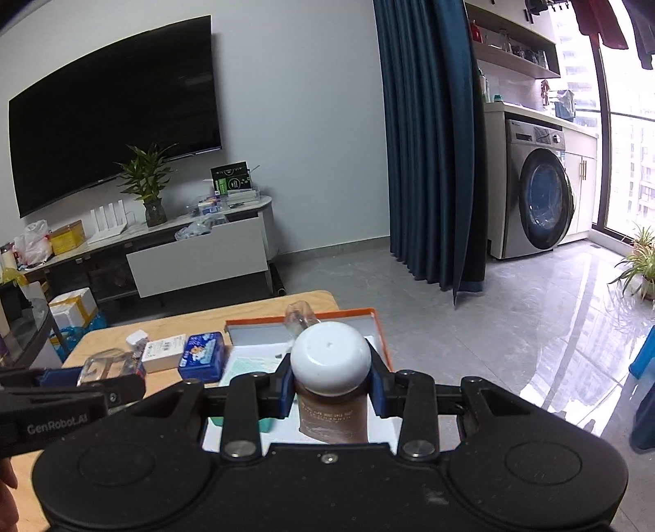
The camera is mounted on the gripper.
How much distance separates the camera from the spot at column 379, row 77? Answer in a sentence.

The estimated depth of the spot at column 379, row 77 from the camera is 1.43 meters.

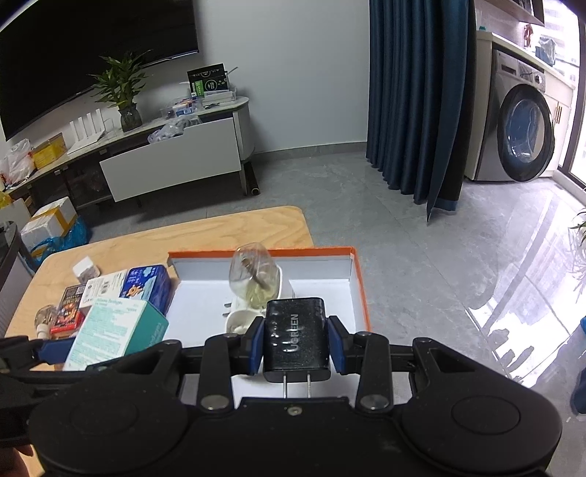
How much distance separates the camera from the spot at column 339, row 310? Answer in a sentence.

The estimated depth of the spot at column 339, row 310 from the camera is 0.30 meters.

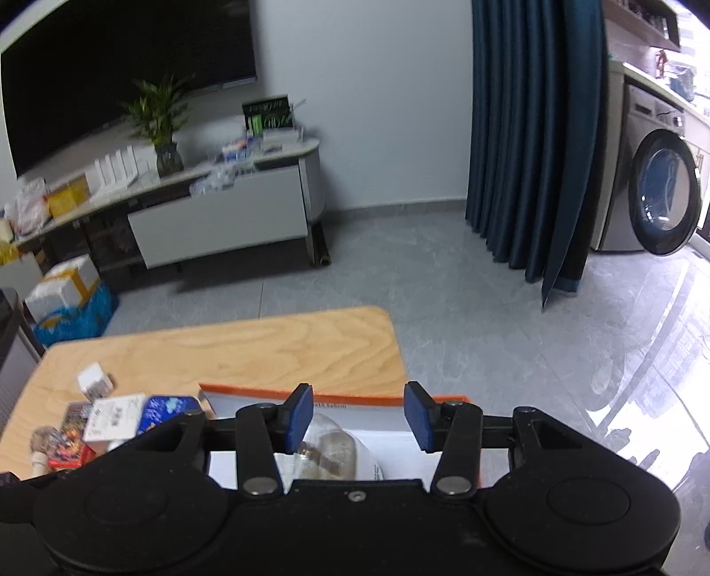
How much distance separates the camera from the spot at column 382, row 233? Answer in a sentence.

The estimated depth of the spot at column 382, row 233 from the camera is 1.44 meters.

